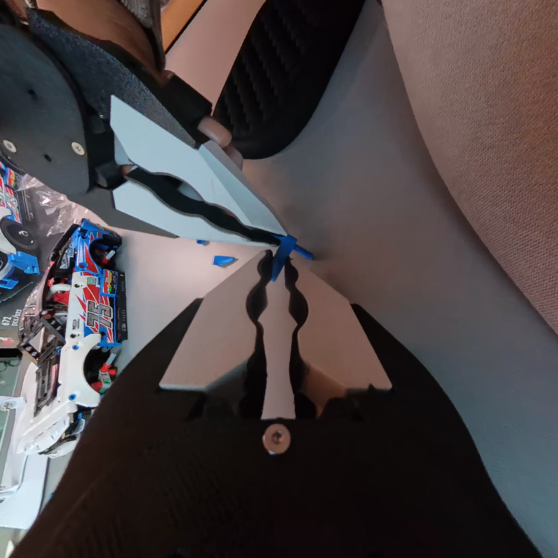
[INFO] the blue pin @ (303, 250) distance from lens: 15.7 centimetres.
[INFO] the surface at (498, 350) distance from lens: 10.1 centimetres.
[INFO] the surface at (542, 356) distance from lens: 9.4 centimetres.
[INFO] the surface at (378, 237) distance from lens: 14.1 centimetres.
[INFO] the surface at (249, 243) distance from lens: 14.6 centimetres.
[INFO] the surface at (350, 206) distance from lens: 15.7 centimetres.
